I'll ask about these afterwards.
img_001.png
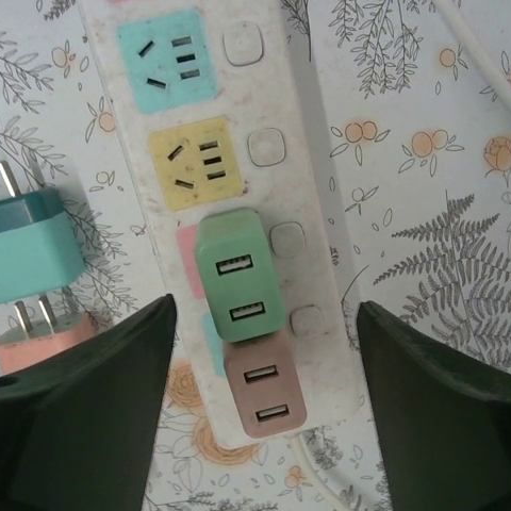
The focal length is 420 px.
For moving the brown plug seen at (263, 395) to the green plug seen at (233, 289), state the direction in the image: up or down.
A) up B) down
A)
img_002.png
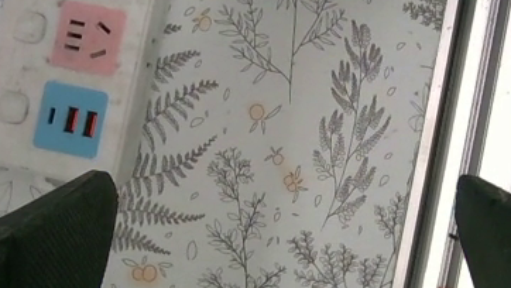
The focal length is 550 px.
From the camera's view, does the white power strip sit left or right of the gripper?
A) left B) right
A)
